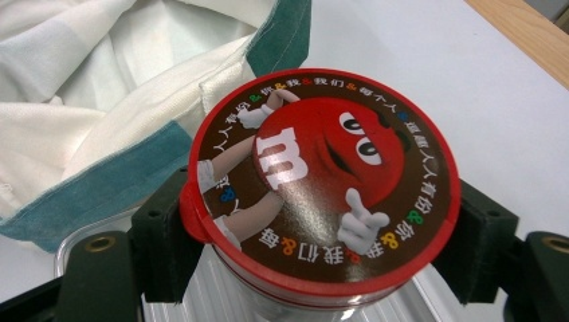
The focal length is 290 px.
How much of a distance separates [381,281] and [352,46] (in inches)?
10.01

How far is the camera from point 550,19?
107.8 cm

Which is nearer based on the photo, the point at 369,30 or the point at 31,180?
the point at 31,180

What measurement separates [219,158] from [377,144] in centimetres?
4.3

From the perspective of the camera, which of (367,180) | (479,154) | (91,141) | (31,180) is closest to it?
(367,180)

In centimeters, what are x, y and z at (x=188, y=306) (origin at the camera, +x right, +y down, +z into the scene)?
(-5.5, 8.4, 16.7)

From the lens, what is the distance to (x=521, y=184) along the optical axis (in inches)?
8.10

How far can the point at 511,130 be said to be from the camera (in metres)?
0.23

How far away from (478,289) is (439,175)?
29 mm

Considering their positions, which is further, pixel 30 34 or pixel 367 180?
pixel 30 34

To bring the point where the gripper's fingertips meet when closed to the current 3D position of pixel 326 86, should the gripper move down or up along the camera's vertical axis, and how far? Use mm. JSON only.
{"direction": "up", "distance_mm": 30}

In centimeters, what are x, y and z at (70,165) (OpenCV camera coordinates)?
(-12.2, 0.3, 16.6)

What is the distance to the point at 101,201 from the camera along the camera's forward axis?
0.14m

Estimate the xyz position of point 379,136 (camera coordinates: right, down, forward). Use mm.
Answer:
(26, -7, 81)

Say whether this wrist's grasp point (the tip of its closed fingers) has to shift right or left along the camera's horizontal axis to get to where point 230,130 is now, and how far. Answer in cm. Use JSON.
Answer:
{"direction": "left", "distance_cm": 2.4}

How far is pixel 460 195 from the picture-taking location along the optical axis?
0.252ft

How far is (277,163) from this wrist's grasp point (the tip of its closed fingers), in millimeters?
39

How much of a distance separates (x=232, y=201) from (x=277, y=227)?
0.49 inches

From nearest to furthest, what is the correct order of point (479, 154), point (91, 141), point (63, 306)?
point (63, 306)
point (91, 141)
point (479, 154)

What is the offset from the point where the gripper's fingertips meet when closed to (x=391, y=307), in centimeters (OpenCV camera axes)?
(5.3, 7.8, 5.5)

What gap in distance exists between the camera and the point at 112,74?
240 millimetres

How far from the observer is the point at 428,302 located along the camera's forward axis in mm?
168

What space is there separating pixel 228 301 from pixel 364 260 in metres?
0.13

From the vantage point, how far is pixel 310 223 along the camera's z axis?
0.219 feet

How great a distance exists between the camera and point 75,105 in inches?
9.19

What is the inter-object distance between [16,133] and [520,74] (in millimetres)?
381

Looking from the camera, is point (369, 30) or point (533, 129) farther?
point (369, 30)
